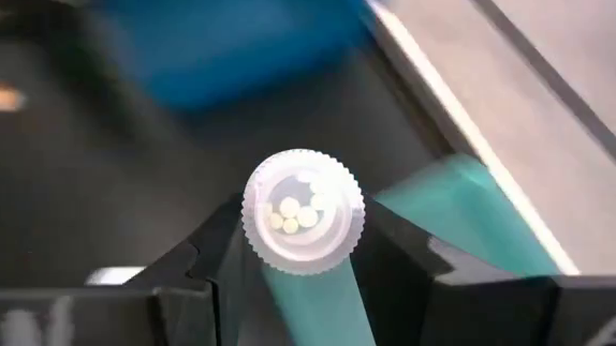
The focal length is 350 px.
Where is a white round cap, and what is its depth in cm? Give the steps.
Position in the image: (302, 209)
Edge pixels: (303, 150), (303, 274)
Size in the image = 274 - 150 = 124 px
Real size ≈ 3.5 cm
Depth = focal length × real size / size in the image = 350 × 3.5 / 124 = 9.9 cm
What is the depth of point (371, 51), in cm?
40.2
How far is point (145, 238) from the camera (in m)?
0.32
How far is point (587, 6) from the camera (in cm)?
148.8
